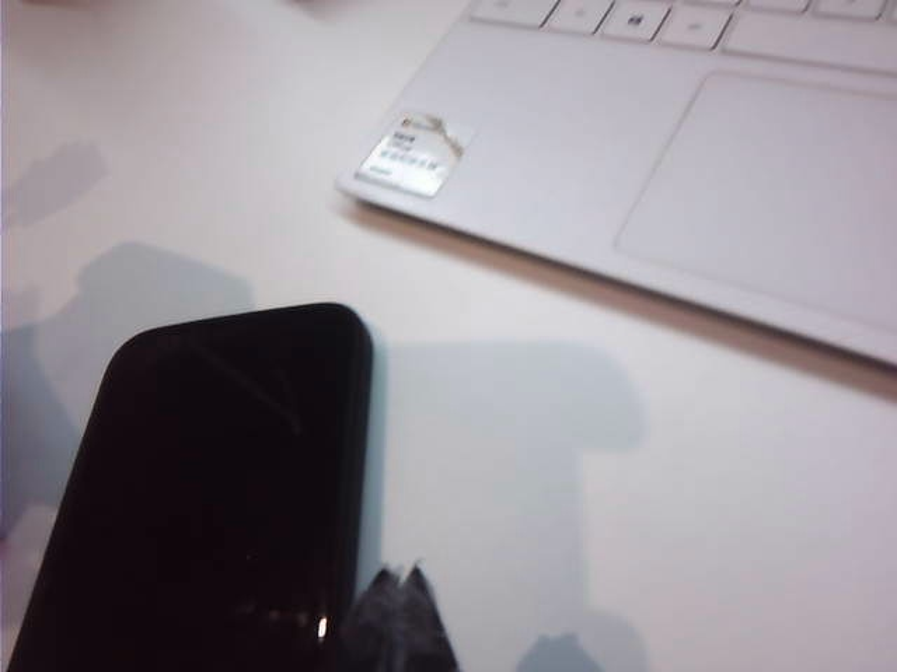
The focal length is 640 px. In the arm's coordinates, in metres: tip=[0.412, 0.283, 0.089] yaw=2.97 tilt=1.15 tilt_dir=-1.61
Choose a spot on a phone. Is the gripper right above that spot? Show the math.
Phone: pixel (201, 553)
Where the gripper would land: (477, 631)
Gap right in the image: about -0.063 m
Gap up in the image: about 0.017 m
Image right, in the arm's axes = (cos(yaw), sin(yaw)) = (cos(2.97), sin(2.97)) = (-0.985, 0.171)
Image up, in the arm's axes = (-sin(yaw), cos(yaw)) = (-0.171, -0.985)
Move = gap right * image right + gap up * image up = -0.063 * (-0.985, 0.171) + 0.017 * (-0.171, -0.985) = (0.059, -0.028) m
New position = tip + move = (0.412, 0.283) + (0.059, -0.028) = (0.471, 0.255) m
Length of the move = sqrt(0.059^2 + (-0.028)^2) = 0.065 m
Lined up (within 0.02 m)? 0.065 >= 0.02, so no
